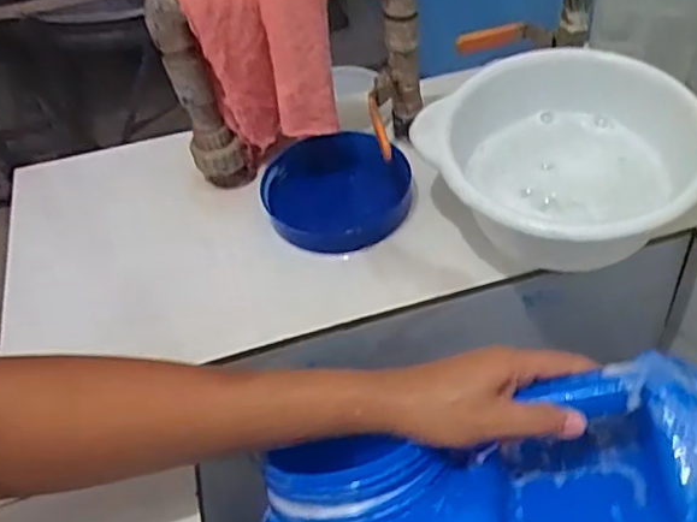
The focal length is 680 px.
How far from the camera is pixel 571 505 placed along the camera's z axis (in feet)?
1.282

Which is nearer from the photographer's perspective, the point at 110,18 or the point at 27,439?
the point at 27,439

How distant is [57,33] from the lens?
164.1 cm

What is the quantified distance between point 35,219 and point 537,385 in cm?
44.9

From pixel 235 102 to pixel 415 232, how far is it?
0.170m

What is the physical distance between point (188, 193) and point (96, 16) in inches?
44.34

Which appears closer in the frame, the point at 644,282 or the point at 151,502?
the point at 151,502

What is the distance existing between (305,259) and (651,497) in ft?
1.056

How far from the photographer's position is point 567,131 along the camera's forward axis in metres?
0.571

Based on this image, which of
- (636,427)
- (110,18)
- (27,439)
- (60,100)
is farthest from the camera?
(60,100)

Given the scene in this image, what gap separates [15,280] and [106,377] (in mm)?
259

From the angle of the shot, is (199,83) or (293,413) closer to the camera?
(293,413)

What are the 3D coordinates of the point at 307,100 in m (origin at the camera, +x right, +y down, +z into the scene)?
(-0.027, -0.123, 0.556)

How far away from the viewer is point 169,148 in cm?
65.4

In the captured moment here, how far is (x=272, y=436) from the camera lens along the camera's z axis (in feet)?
1.258

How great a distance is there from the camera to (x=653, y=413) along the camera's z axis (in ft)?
1.146

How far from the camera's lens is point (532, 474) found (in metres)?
0.422

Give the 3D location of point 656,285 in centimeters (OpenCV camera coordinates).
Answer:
(25.9, 2.0, 53.5)

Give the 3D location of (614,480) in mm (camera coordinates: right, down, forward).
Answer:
(166, 137, 393)

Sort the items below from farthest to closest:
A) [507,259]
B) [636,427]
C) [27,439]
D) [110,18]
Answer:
1. [110,18]
2. [507,259]
3. [636,427]
4. [27,439]

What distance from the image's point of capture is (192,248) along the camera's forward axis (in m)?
0.586

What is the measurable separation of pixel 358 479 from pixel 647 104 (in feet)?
1.260

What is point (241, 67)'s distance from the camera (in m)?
0.550
